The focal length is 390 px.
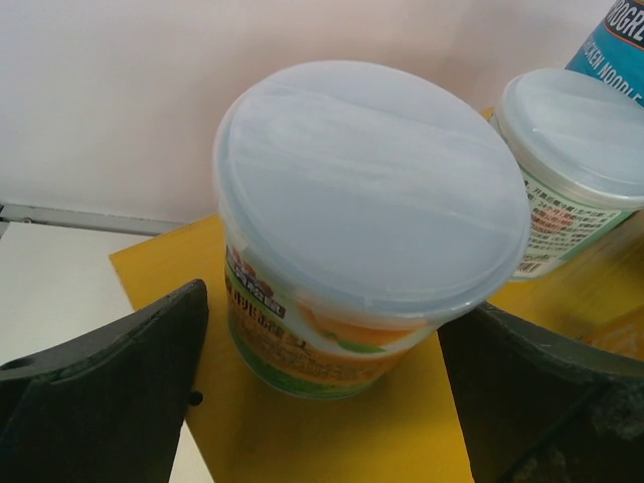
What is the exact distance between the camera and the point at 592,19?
32.3cm

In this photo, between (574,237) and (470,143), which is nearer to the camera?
(470,143)

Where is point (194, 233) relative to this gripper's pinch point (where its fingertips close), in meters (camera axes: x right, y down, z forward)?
(-0.054, -0.022, 0.020)

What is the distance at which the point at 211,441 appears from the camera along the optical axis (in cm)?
12.9

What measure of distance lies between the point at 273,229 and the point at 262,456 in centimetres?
9.3

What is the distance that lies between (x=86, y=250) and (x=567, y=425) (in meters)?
0.583

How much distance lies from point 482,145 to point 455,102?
0.016 m

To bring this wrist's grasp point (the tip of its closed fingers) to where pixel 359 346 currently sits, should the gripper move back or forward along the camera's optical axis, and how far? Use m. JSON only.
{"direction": "back", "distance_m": 0.060}

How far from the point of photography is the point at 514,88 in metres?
0.150

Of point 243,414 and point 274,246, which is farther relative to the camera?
point 243,414

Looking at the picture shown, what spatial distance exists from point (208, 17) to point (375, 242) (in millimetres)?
331

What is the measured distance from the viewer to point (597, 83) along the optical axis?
6.31 inches

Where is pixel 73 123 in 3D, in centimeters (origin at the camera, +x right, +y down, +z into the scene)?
(-27.3, -12.9, 42.1)

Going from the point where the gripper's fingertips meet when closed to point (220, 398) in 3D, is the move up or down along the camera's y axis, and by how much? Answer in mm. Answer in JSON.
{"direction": "down", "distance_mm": 36}

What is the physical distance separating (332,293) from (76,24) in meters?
0.390

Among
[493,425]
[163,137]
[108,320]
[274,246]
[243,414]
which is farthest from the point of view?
[108,320]

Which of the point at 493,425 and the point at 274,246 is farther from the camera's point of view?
the point at 493,425

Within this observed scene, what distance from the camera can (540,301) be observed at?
7.30 inches

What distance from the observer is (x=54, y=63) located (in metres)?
0.363

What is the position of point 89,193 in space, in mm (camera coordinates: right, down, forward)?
(-316, -65, 520)

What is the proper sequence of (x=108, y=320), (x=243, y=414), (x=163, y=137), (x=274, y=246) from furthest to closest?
(x=108, y=320)
(x=163, y=137)
(x=243, y=414)
(x=274, y=246)

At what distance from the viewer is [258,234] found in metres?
0.074

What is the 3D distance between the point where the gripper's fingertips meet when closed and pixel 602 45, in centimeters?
17.2

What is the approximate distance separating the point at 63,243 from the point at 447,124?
57.1cm

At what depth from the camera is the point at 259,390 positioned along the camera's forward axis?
0.140 m

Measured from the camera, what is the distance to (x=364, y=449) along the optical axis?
0.137 meters

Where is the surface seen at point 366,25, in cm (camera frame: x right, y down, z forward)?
(3.5, -18.3, 32.9)
